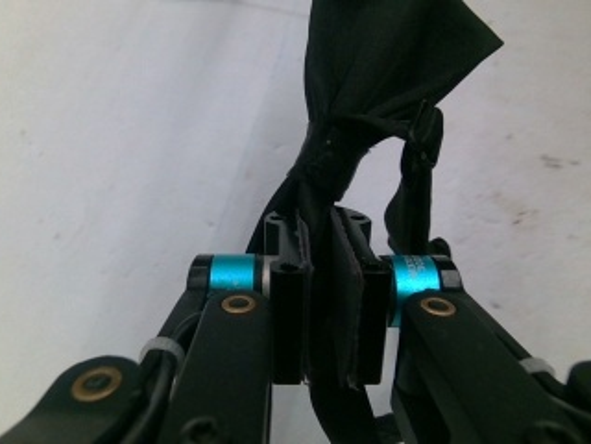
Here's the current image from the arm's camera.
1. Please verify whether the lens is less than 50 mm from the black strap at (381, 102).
No.
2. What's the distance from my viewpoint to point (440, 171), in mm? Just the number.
188
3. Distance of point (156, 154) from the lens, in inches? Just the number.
7.6
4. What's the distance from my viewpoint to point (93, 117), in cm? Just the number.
20.0
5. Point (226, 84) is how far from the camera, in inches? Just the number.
8.1
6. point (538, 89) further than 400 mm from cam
No.
